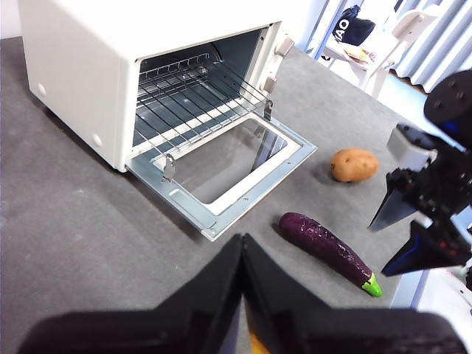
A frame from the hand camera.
1. To grasp the eggplant at 327,248, what opening width is needed?
41 millimeters
2. Figure out the length of the eggplant at 327,248.
157 millimeters
3. What's the physical length of the potato at 353,164?
88 millimeters
4. Width of the potato at 353,164 please.
63 millimeters
5. Using depth, how far is the oven door at 228,173 from the eggplant at 327,248?
197 millimeters
